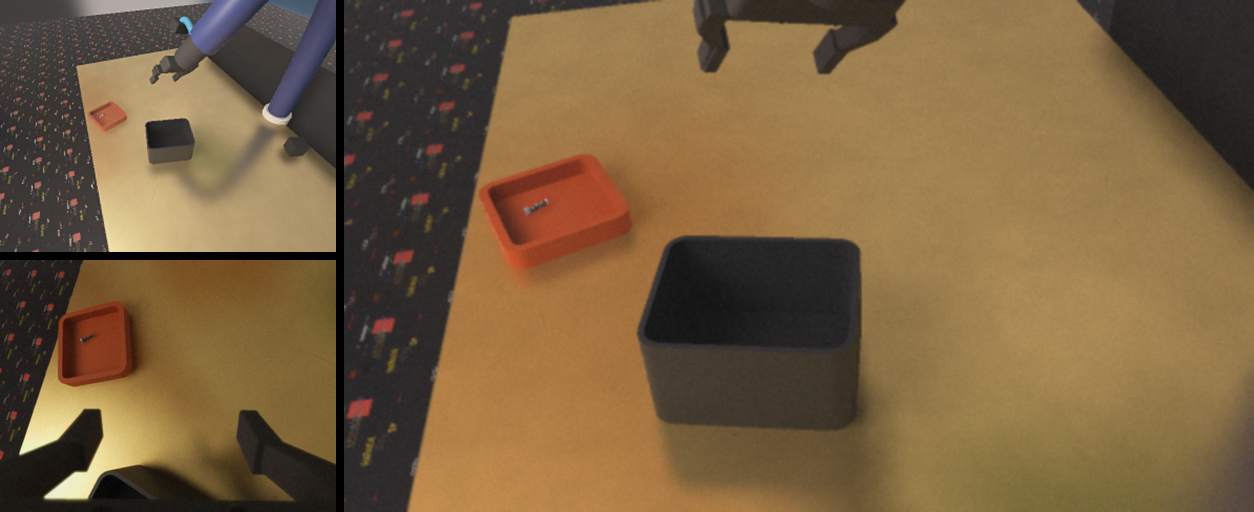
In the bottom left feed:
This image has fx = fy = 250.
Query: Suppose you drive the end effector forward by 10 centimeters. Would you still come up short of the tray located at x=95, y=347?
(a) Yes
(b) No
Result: a
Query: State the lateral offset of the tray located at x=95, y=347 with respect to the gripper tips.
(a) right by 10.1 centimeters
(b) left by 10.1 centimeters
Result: b
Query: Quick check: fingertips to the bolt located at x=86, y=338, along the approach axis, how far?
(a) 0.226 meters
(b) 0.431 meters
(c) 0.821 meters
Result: a
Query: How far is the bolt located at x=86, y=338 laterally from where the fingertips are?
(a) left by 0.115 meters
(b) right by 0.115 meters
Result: a
